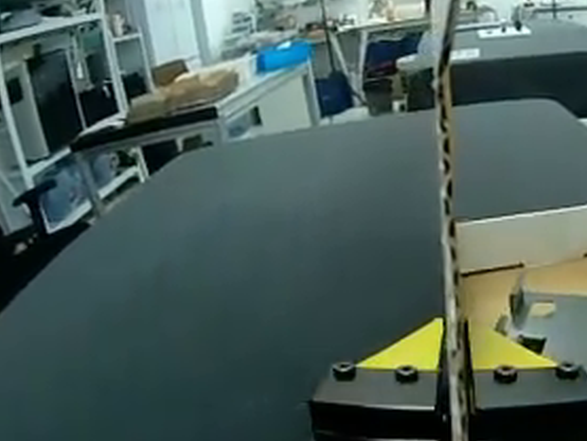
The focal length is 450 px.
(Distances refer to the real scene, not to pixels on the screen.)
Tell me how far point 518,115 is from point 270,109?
11.048ft

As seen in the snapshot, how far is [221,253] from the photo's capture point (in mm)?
437

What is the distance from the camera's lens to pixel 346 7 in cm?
442.0

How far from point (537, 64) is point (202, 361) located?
41.90 inches

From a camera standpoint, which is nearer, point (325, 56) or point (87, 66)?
point (87, 66)

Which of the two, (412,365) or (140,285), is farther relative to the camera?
(140,285)

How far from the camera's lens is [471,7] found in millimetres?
3751

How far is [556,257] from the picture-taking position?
0.270 m

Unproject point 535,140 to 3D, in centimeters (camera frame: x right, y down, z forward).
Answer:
(28.7, -9.5, 47.4)

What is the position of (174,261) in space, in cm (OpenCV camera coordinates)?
(-12.4, 4.3, 44.7)

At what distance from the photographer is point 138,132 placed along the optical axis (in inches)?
59.08

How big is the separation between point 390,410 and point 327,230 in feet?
1.146

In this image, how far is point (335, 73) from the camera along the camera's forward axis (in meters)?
4.147

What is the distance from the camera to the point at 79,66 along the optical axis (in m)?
3.218

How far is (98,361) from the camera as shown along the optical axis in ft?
1.085

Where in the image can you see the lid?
(446, 132)

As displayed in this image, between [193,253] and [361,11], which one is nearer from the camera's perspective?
[193,253]

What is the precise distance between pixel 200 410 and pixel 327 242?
0.196m
